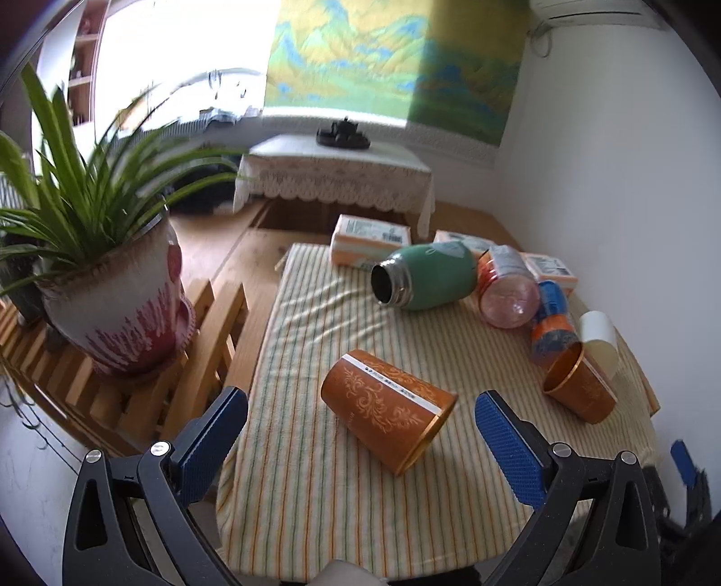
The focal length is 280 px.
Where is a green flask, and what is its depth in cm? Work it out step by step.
Location: (422, 275)
Endpoints: (420, 244), (428, 307)
Size in pixels = sqrt((428 - 420)^2 + (307 - 244)^2) = 64 px
Real size: about 7.3 cm
Depth = focal length * real size / size in pixels = 280 * 7.3 / 64 = 31.9 cm
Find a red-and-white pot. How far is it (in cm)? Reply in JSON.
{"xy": [124, 310], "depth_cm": 15.6}
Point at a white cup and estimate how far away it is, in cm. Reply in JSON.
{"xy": [597, 332], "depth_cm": 26.4}
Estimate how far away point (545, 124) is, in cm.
104.8
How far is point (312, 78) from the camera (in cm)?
114.9
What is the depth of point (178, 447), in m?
0.062
